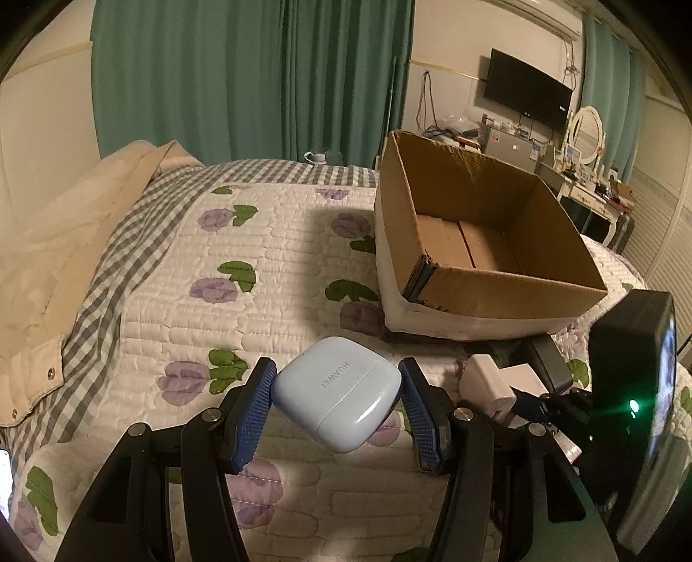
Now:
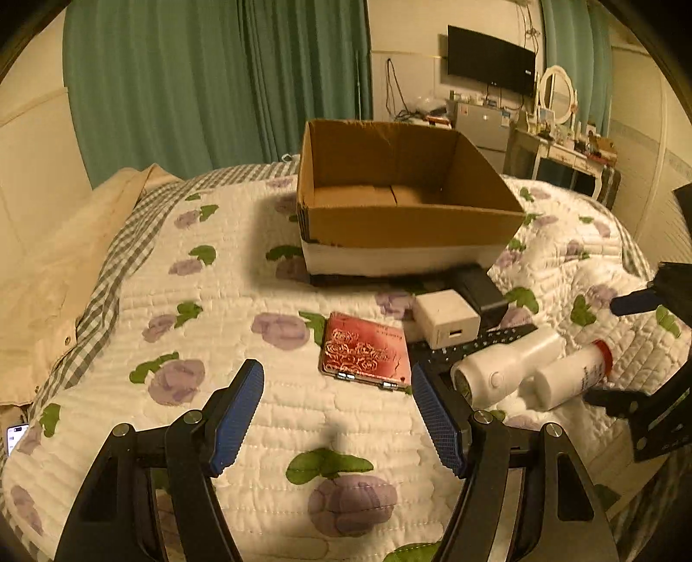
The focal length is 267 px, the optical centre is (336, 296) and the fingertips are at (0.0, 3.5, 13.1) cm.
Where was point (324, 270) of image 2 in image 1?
[409, 329]
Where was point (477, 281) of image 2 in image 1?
[550, 355]
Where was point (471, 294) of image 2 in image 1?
[546, 370]
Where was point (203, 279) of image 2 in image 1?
[243, 317]
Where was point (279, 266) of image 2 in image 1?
[343, 310]
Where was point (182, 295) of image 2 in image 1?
[214, 336]
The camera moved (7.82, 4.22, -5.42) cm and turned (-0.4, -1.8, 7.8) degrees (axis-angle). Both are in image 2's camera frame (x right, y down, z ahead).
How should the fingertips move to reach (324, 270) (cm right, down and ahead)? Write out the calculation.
Same point in image 1: (409, 329)
Lens distortion: small
Without the rotation = (409, 329) rotated by (0.4, 1.8, -7.8) degrees = (422, 317)
Disparity in x = 422 - 324 = 98 px
Pixels from centre = 422 - 336 = 86 px
Depth = (focal length * move right - pixels from centre * move ahead) / disparity = (267 * 7.82 - 86 * (-5.42)) / 98 = (2087.94 - (-466.12)) / 98 = 2554.06 / 98 = 26.1 cm
Right of the camera = (x - centre x) * depth / focal length = (324 - 336) * 26.1 / 267 = -1.2 cm
Down from the camera = (y - centre y) * depth / focal length = (270 - 296) * 26.1 / 267 = -2.5 cm
Offset = (right, down, depth) - fingertips = (-1.2, -2.5, 26.1) - (0.0, 3.5, 13.1) = (-1.2, -6.0, 13.0) cm
Between the fingers? no
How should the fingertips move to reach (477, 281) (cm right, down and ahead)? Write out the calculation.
Same point in image 1: (550, 355)
Lens distortion: too large to triangulate
Estimated depth ~ 23.9 cm
Right of the camera ~ 14.1 cm
Down from the camera ~ -1.5 cm
Offset = (right, down, depth) - fingertips = (14.1, -1.5, 23.9) - (0.0, 3.5, 13.1) = (14.1, -5.0, 10.8) cm
Between the fingers? no
